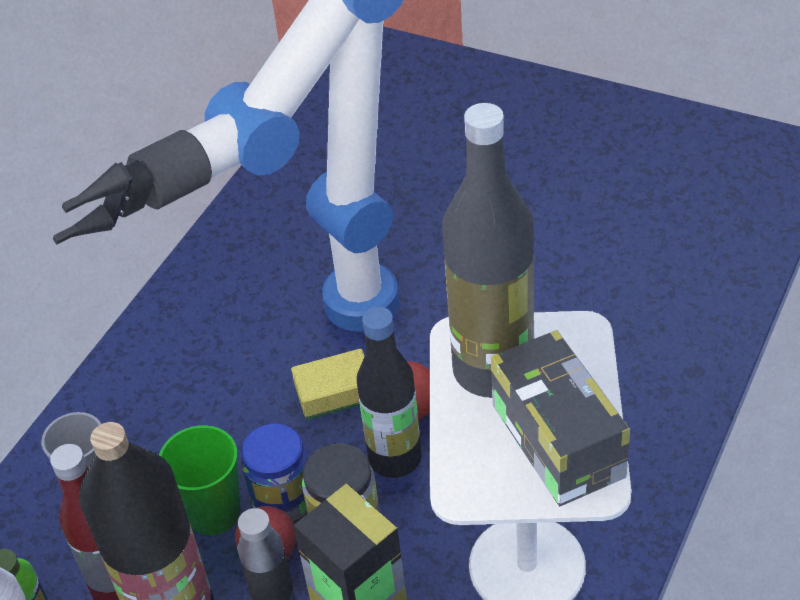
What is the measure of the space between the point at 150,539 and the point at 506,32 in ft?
8.299

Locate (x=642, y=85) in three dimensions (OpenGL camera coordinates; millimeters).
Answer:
(584, 517, -3420)

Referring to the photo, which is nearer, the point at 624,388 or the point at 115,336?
the point at 624,388

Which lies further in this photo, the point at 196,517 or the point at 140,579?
the point at 196,517

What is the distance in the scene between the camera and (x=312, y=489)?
1.421 metres

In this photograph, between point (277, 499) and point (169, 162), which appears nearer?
point (169, 162)

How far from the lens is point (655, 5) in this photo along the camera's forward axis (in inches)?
142.96

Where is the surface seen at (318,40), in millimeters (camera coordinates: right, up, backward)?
(-81, 259, -1419)

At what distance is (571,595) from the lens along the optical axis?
1.440 m

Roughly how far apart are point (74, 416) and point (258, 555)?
0.295 m

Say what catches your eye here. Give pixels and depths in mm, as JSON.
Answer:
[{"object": "sponge", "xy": [328, 384], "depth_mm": 1614}]

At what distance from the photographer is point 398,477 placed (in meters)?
1.564

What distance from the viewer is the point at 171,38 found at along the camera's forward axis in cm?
368.5

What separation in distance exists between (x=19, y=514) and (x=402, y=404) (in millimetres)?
450

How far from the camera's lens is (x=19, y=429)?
283.8cm

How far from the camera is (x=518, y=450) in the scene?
1.250 meters

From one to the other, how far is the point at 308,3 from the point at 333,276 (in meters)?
0.406

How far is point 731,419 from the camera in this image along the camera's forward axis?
5.203 ft
